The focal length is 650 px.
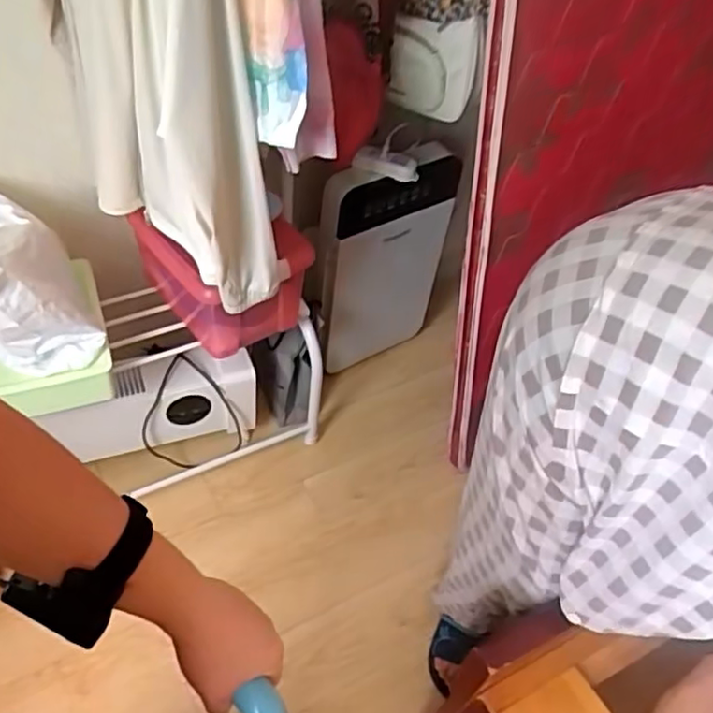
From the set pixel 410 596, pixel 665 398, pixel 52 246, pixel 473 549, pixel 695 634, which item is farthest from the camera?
pixel 410 596

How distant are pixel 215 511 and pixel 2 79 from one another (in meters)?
0.90

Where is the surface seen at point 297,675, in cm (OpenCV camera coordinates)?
(-11.2, 60.1, 118.5)

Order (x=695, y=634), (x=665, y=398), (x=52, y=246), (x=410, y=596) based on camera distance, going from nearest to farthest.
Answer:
(x=665, y=398) → (x=695, y=634) → (x=52, y=246) → (x=410, y=596)

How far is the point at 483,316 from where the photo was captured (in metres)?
1.33

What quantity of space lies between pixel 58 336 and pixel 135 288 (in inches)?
11.68

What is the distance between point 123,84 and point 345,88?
35.2 cm

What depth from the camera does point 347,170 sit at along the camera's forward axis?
1.36 m

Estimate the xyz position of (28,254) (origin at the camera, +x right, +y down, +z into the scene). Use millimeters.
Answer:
(-521, -162, 1021)

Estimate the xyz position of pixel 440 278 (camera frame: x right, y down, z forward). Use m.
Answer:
(0.246, -0.228, 1.992)

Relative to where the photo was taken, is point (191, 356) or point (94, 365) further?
point (191, 356)

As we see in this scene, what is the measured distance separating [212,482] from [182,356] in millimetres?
321

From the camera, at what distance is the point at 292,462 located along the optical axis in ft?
4.94

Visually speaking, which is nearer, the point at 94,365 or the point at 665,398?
the point at 665,398

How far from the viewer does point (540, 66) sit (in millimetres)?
1101

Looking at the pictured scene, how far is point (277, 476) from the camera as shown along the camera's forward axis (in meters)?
1.48

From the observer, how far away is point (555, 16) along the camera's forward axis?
42.41 inches

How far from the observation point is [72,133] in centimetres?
111.0

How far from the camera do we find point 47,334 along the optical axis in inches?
39.69

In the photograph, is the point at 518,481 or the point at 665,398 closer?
the point at 665,398

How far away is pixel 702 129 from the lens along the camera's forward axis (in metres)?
1.39

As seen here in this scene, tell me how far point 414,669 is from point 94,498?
1029 millimetres

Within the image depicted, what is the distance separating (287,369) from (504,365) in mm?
819
